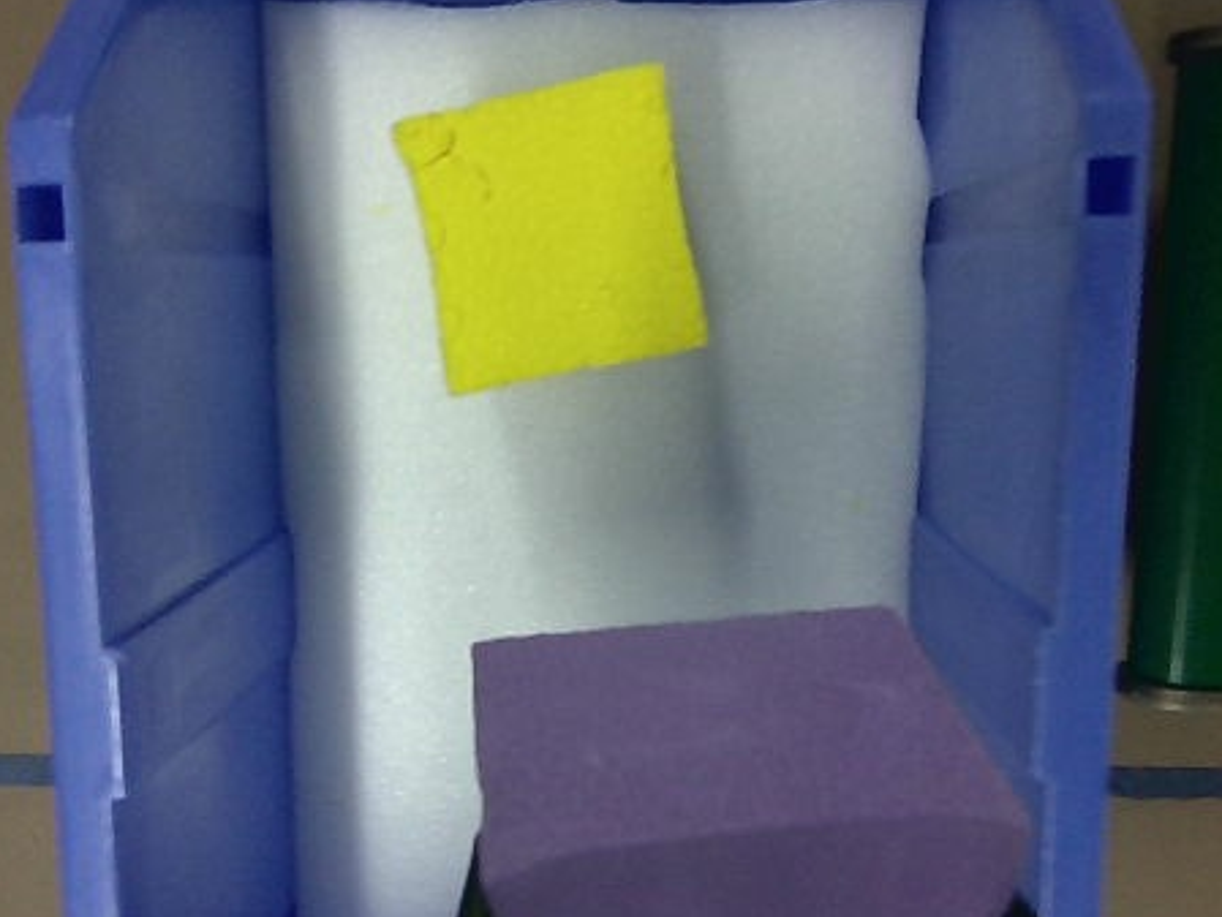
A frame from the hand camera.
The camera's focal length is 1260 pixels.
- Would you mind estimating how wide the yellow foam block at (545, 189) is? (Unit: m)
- The yellow foam block at (545, 189): about 0.05 m.
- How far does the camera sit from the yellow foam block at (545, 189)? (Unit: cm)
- The depth is 27 cm.
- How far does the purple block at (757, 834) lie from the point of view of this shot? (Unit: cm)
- I'd say 13 cm.
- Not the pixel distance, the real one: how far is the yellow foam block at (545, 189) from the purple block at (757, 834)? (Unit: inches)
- About 7 in.
